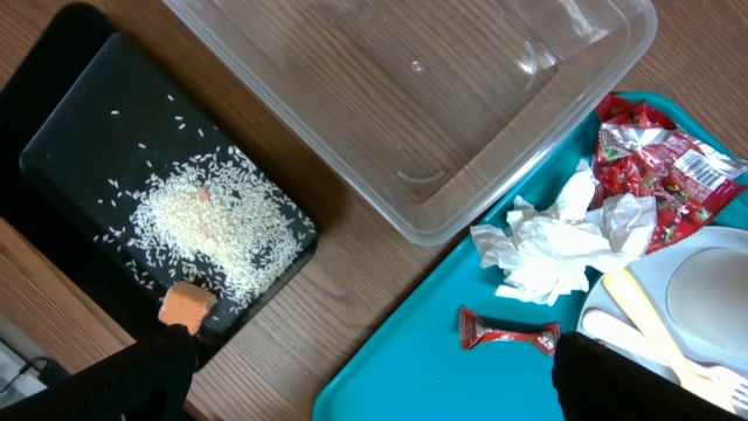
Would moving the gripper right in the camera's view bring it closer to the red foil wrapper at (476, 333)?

yes

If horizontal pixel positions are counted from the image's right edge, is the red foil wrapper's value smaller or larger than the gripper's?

smaller

